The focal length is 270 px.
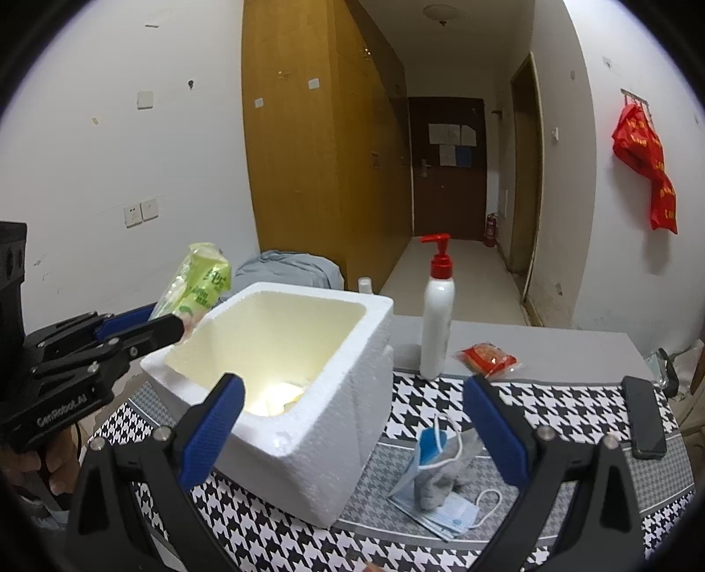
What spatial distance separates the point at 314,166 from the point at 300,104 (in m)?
0.378

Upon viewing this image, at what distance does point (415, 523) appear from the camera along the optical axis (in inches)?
7.35

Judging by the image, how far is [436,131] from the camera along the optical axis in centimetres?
302.3

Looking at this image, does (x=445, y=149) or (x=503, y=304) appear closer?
(x=503, y=304)

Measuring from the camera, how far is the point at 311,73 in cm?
103.3

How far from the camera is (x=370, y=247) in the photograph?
1955 millimetres

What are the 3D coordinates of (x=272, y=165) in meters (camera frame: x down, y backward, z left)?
(-0.772, -1.366, 0.468)

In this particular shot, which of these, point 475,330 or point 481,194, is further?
point 481,194

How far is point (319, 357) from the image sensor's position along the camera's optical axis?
0.306 m

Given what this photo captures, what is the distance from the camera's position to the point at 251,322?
0.294m

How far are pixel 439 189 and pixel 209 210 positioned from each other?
10.237 feet

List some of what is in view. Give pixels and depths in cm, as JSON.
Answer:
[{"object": "gray sock", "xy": [445, 475], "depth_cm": 17.1}, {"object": "table", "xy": [551, 348], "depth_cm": 38.1}, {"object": "pump bottle", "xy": [436, 326], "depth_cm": 32.6}]

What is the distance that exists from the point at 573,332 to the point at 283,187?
1.490 meters

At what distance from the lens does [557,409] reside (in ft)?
0.884

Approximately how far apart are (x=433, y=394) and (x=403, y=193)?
9.928 ft

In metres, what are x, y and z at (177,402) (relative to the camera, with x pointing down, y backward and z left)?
(0.076, -0.157, 0.129)

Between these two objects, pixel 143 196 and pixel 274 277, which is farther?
pixel 274 277

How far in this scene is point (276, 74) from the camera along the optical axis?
1075 mm
